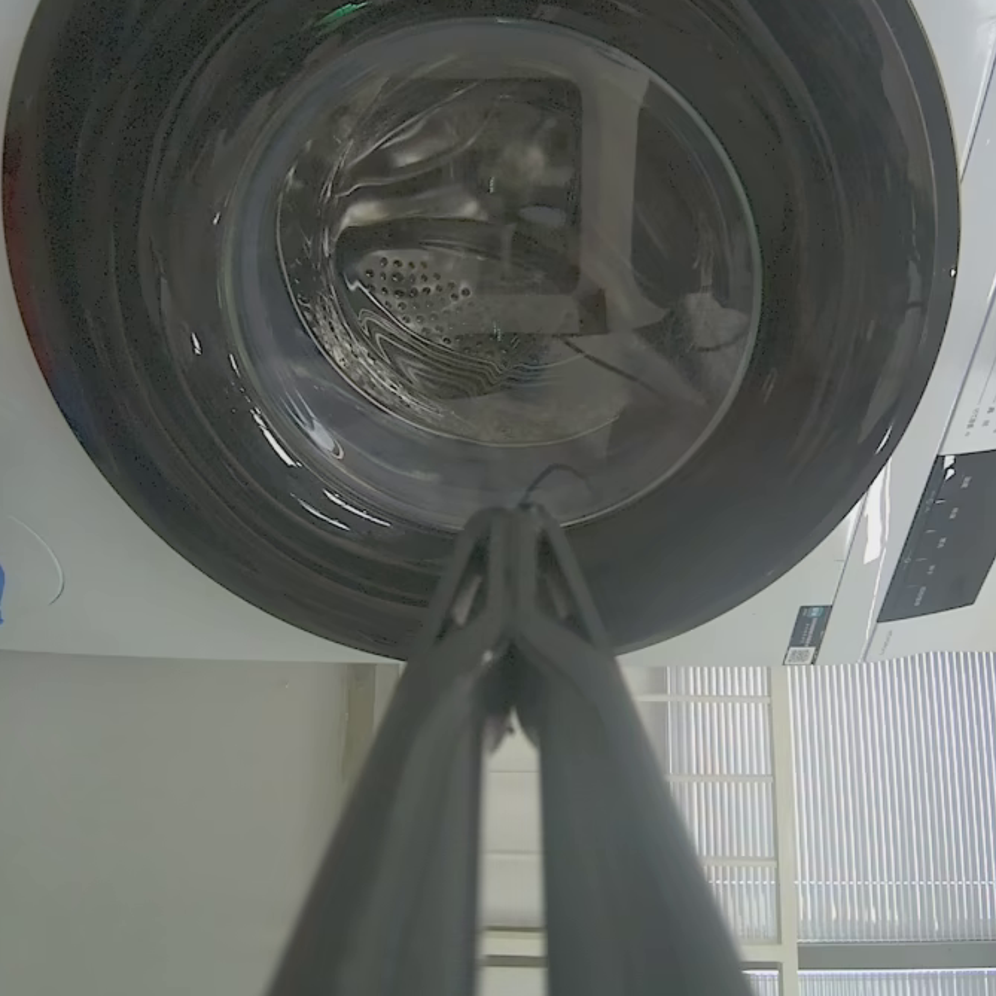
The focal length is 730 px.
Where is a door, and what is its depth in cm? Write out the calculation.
Position in the image: (877, 261)
Edges: (21, 310), (949, 310)
Apparent size = 949 - 21 = 928 px
Real size: about 49.0 cm
Distance from the camera = focal length * real size / apparent size = 730 * 49.0 / 928 = 38.5 cm
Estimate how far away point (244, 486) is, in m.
0.46
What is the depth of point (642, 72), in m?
0.36
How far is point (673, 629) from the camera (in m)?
0.50
